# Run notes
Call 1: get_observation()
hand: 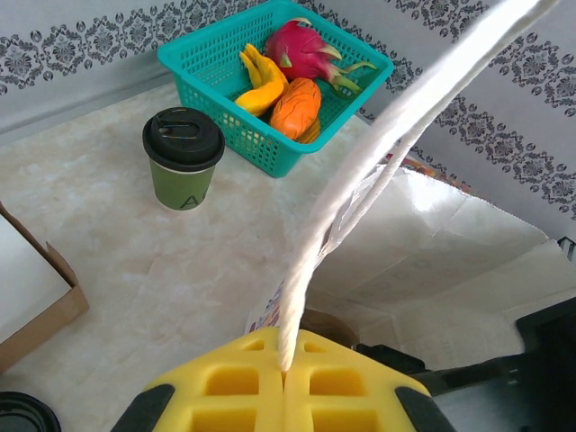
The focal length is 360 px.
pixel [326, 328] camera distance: 35.2 centimetres.
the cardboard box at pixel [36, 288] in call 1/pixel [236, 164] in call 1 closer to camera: The cardboard box at pixel [36, 288] in call 1.
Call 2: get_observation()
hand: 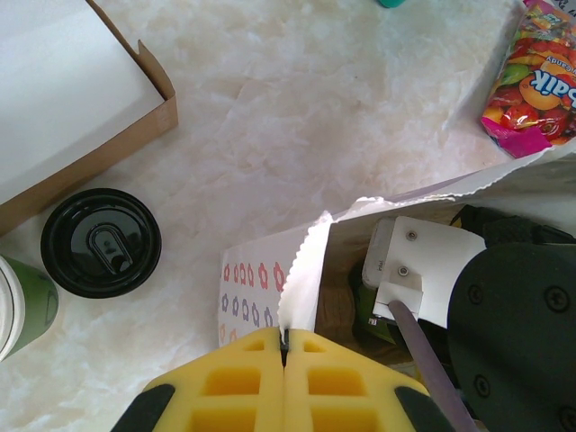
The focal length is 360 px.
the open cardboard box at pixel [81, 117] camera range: 31.0 centimetres.
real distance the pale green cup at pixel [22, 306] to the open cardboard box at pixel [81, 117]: 17.4 centimetres.
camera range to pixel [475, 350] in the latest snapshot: 10.6 centimetres.
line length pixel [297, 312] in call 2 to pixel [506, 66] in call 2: 50.3 centimetres.
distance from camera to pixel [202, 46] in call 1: 54.0 centimetres.
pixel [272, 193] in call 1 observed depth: 52.7 centimetres.
